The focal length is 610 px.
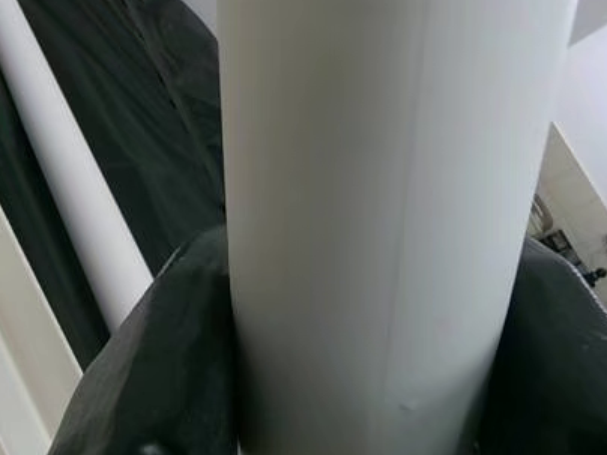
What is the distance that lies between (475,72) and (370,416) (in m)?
0.036

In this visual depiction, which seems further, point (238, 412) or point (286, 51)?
point (238, 412)

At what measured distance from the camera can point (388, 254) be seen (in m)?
0.057

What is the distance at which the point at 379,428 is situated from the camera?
0.066 meters

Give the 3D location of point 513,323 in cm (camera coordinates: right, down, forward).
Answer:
(2.2, 1.0, 6.6)

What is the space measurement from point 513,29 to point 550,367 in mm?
32

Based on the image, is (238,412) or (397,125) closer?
(397,125)

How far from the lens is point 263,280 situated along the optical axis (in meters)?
0.064

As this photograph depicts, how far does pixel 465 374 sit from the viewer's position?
2.60 inches

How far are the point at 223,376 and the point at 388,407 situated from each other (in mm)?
18

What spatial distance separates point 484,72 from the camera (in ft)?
0.177

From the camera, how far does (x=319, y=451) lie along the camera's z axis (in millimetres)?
70

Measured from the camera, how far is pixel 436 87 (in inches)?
2.08

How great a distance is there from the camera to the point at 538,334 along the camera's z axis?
2.47 inches

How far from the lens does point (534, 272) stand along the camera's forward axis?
7.1 cm

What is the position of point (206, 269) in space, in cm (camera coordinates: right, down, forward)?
(-1.2, 0.5, 7.4)

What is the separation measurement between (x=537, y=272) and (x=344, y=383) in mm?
26

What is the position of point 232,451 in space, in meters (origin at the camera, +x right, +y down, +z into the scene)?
(-0.008, 0.026, 0.073)
